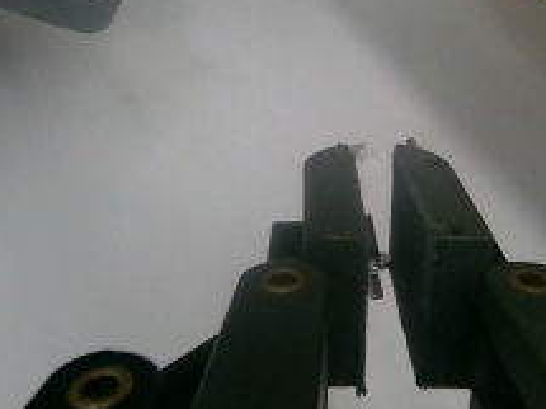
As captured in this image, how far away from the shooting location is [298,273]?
0.075 metres

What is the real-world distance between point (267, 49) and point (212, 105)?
0.039 m

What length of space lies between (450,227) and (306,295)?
0.024 meters

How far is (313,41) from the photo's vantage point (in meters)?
0.260

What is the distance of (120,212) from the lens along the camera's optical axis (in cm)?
24.3

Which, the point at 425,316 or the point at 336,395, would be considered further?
the point at 336,395

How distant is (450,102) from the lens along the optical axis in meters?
0.230

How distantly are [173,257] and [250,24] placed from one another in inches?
4.88

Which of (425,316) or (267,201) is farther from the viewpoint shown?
(267,201)

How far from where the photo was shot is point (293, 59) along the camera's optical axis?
259 millimetres

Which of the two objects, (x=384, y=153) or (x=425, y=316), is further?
(x=384, y=153)

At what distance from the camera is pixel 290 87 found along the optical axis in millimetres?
252

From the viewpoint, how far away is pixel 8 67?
29.6cm

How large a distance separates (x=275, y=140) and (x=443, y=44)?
0.089 metres

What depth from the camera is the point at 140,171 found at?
0.821 ft

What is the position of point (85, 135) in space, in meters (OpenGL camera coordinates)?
(-0.087, 0.033, -0.266)

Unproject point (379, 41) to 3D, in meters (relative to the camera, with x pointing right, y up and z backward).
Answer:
(0.050, 0.076, -0.252)

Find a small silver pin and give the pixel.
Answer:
(374, 275)
